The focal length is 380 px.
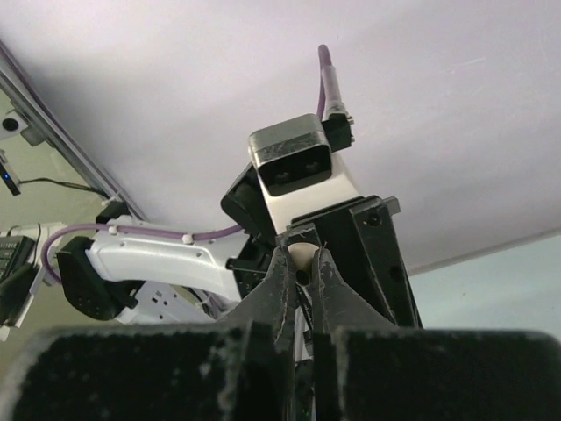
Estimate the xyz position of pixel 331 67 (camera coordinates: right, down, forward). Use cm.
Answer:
(3.4, -9.4, 24.7)

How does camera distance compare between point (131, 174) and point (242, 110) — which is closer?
point (242, 110)

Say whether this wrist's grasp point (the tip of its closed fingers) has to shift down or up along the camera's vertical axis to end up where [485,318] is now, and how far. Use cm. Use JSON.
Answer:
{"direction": "down", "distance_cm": 15.6}

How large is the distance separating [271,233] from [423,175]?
446 millimetres

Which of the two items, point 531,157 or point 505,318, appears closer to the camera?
point 505,318

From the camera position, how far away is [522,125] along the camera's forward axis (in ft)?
1.955

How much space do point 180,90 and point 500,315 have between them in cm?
64.6

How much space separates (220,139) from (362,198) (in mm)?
522

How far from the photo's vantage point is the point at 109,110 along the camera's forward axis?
2.316ft

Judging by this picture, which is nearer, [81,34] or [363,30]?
[363,30]

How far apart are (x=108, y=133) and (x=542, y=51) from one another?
2.454ft

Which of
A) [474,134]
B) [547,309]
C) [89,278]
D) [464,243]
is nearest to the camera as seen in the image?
[89,278]

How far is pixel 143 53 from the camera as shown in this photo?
63.5 cm

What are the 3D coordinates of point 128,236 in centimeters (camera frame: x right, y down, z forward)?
(-16.4, 2.8, 42.1)

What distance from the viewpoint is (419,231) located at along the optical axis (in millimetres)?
745

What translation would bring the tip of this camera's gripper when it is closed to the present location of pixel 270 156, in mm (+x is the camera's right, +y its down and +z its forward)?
(-16, -46, 50)

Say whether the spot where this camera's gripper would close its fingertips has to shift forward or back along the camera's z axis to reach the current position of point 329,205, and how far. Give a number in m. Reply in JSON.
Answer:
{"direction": "forward", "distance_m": 0.075}

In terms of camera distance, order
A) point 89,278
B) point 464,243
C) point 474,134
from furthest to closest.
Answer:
point 464,243 > point 474,134 > point 89,278

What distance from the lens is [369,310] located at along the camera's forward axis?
0.084 metres

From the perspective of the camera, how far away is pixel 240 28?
58.8 centimetres

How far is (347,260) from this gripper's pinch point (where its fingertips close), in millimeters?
69

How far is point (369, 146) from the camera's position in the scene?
0.662m

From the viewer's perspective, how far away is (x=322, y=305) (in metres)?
0.088

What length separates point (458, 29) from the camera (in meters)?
0.536

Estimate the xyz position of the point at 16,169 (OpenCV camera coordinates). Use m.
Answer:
(-0.549, -0.085, 0.822)

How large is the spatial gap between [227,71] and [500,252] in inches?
22.95

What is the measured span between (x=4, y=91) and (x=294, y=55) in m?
0.515
